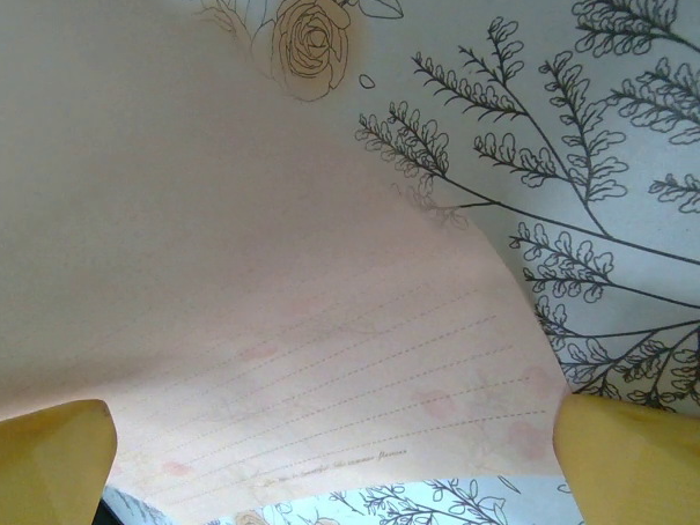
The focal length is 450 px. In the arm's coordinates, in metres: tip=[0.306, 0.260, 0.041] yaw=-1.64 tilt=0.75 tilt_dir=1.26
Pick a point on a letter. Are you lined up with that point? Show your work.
Letter: pixel (341, 352)
Spot straight below the gripper: (415, 363)
Gap right in the image ≈ -0.023 m
Gap up in the image ≈ -0.004 m
Image right, in the arm's axes = (cos(yaw), sin(yaw)) = (cos(-1.64), sin(-1.64)) = (-0.069, -0.998)
Image up, in the arm's axes = (-sin(yaw), cos(yaw)) = (0.998, -0.069)
Move = gap right × image right + gap up × image up = -0.023 × (-0.069, -0.998) + (-0.004) × (0.998, -0.069) = (-0.002, 0.023) m
Target = tip + move = (0.306, 0.260) + (-0.002, 0.023) = (0.304, 0.283) m
Distance to move = √((-0.002)² + 0.023²) = 0.023 m
Lined up (within 0.02 m)? 0.023 ≥ 0.02, so no
